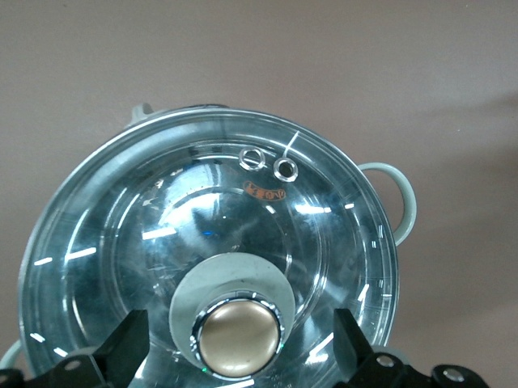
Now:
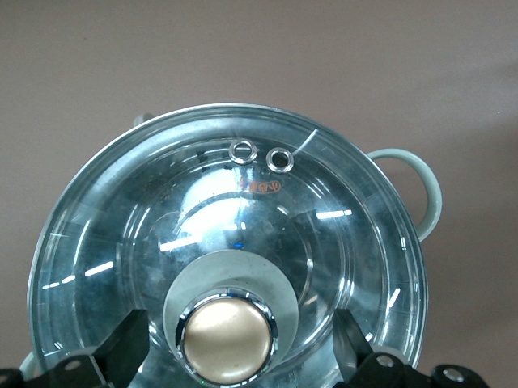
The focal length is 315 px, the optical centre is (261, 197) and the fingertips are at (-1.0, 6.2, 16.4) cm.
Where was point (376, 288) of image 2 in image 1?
[352, 285]
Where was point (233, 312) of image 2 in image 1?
[246, 313]
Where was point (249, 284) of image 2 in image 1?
[254, 285]
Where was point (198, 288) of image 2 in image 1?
[206, 288]
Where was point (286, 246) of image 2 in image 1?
[268, 242]
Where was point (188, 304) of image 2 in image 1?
[200, 305]
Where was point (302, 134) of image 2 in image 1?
[306, 146]
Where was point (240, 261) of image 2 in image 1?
[247, 264]
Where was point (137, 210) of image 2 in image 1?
[122, 199]
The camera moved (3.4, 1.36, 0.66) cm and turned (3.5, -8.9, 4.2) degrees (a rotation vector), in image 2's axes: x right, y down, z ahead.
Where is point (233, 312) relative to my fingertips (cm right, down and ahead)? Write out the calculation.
Same point in image 1: (246, 313)
Lens distortion: small
With the camera's turn undone = (246, 313) rotated by (-3.5, 8.9, -4.2) degrees = (305, 335)
Parallax in x = 305 - 233 = 72 px
Pixels from centre = 305 - 261 = 44 px
Depth = (focal length * move right - pixels from centre * move ahead) / parallax = (315 * 3.4 - 44 * 0.66) / 72 = (1071 - 29.04) / 72 = 1041.96 / 72 = 14.5 cm
Right of the camera = (x - centre x) * depth / focal length = (233 - 261) * 14.5 / 315 = -1.3 cm
Down from the camera = (y - centre y) * depth / focal length = (312 - 197) * 14.5 / 315 = 5.3 cm
Offset = (right, down, depth) - fingertips = (-1.3, 5.3, 14.5) - (-1.0, 6.2, 16.4) = (-0.3, -0.9, -1.9) cm
Between the fingers? maybe
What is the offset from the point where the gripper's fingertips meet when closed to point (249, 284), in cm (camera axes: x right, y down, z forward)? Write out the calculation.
Same point in image 1: (254, 285)
Lens distortion: small
With the camera's turn undone = (254, 285) rotated by (-3.5, 8.9, -4.2) degrees = (311, 306)
Parallax in x = 311 - 249 = 62 px
Pixels from centre = 311 - 261 = 50 px
Depth = (focal length * move right - pixels from centre * move ahead) / parallax = (315 * 3.4 - 50 * 0.66) / 62 = (1071 - 33) / 62 = 1038 / 62 = 16.7 cm
Right of the camera = (x - centre x) * depth / focal length = (249 - 261) * 16.7 / 315 = -0.6 cm
Down from the camera = (y - centre y) * depth / focal length = (284 - 197) * 16.7 / 315 = 4.6 cm
Offset = (right, down, depth) - fingertips = (-0.6, 4.6, 16.7) - (-1.0, 6.2, 16.4) = (0.4, -1.6, 0.3) cm
Between the fingers? maybe
